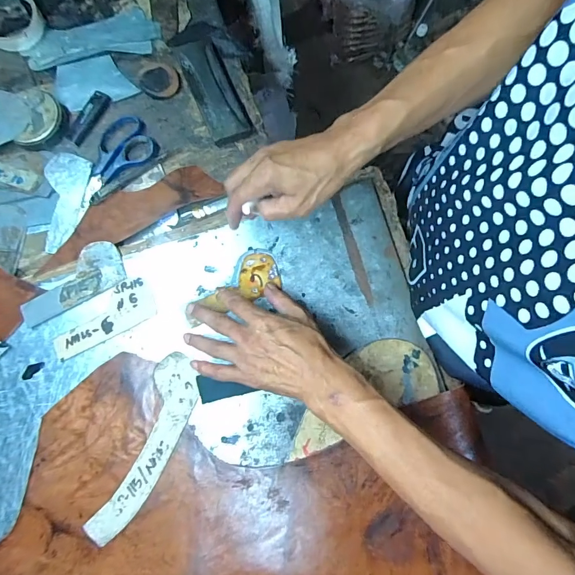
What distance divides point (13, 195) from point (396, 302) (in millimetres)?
501

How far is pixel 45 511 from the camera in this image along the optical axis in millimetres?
410

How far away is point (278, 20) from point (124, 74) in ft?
1.384

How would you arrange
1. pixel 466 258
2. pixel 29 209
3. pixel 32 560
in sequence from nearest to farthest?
pixel 466 258, pixel 32 560, pixel 29 209

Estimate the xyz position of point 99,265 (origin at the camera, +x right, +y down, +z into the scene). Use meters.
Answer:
(-0.223, -0.026, 0.454)

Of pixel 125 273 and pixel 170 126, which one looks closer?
pixel 125 273

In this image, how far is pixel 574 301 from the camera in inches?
8.38

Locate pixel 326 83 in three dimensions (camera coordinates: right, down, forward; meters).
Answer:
(0.153, -0.804, 1.505)

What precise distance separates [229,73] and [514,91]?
1.309 ft

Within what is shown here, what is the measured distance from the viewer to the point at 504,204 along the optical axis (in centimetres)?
26.3

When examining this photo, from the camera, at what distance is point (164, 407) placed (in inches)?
16.95

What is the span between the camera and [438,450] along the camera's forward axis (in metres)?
0.302

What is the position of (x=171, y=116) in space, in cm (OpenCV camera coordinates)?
(-15.7, -23.2, 51.7)

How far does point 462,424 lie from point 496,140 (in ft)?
0.986

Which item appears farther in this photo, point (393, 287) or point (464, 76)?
point (393, 287)

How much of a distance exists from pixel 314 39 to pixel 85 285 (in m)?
1.404

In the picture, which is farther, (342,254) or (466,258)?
(342,254)

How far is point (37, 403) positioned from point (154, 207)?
0.265 metres

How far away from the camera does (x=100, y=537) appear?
0.404 meters

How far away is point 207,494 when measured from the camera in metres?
0.414

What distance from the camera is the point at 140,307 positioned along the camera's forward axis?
0.450 meters

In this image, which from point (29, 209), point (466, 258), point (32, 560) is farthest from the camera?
point (29, 209)

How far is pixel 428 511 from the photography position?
28.7 centimetres
